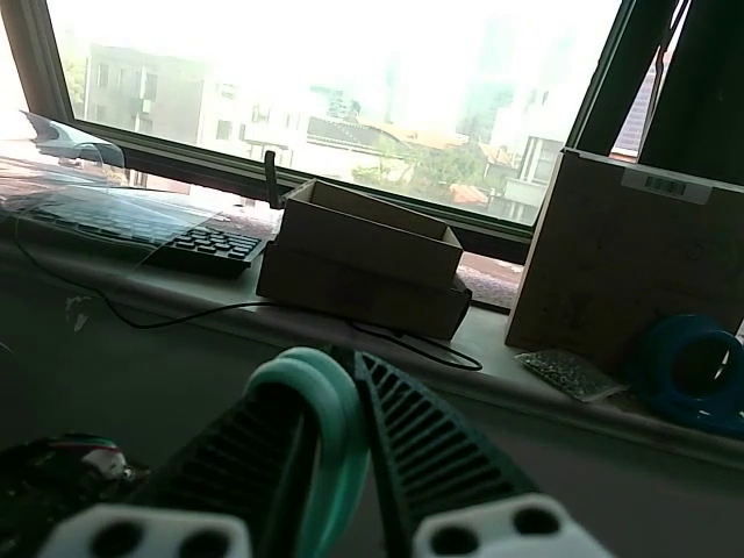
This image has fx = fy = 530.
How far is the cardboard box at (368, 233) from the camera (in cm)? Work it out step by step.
Actual size: about 15.9 cm
Edge pixels: (285, 209), (458, 259)
Apparent size = sqrt((458 - 285)^2 + (259 - 209)^2) = 180 px
Distance from the camera = focal length * actual size / apparent size = 530 * 15.9 / 180 = 46.8 cm
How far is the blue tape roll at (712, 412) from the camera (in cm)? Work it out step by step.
Actual size: about 10.0 cm
Edge pixels: (684, 315), (684, 423)
Apparent size = 423 - 315 = 108 px
Distance from the camera = focal length * actual size / apparent size = 530 * 10.0 / 108 = 49.1 cm
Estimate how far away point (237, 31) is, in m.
0.878
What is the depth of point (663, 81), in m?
0.634
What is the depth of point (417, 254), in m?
0.471
